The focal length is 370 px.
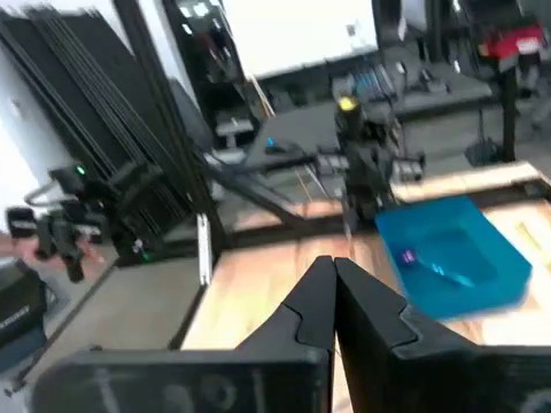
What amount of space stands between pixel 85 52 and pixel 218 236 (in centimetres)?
252.2

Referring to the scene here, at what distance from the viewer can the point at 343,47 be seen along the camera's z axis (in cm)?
310.6

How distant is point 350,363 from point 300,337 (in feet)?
0.09

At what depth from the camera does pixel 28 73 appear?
8.485 feet

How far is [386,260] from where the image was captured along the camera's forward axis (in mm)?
713

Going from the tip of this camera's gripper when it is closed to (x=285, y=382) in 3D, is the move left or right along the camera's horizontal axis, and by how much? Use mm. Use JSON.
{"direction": "left", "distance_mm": 17}

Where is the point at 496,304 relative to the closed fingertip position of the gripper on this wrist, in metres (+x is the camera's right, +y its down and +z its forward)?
(0.308, 0.127, 0.416)

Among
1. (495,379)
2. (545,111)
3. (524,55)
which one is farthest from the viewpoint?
(545,111)

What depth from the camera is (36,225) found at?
0.74m

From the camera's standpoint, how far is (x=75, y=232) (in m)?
0.80

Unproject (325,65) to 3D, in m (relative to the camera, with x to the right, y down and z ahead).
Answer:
(0.438, -1.215, 3.188)

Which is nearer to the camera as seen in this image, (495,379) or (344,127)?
(495,379)

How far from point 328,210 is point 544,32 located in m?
2.11

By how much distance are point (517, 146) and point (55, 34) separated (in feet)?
11.52

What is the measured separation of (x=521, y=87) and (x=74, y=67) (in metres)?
3.62

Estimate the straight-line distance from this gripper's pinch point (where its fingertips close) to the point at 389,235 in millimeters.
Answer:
684

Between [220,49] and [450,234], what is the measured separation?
3329mm

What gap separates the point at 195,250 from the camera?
3.027 ft

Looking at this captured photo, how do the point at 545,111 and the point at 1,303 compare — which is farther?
the point at 545,111

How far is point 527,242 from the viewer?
2.117ft

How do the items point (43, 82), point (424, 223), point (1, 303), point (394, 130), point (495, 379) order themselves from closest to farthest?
point (495, 379) < point (394, 130) < point (424, 223) < point (1, 303) < point (43, 82)

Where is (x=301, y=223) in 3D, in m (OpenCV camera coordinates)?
(0.061, 0.038, 0.850)

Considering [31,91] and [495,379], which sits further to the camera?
[31,91]

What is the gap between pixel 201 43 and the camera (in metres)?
3.54

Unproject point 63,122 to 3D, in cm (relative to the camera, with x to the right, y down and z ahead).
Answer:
(-149.2, -59.8, 273.0)

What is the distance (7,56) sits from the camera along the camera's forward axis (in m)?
2.56

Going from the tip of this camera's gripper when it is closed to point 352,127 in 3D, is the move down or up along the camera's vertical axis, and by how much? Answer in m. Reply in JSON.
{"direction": "up", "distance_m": 0.158}
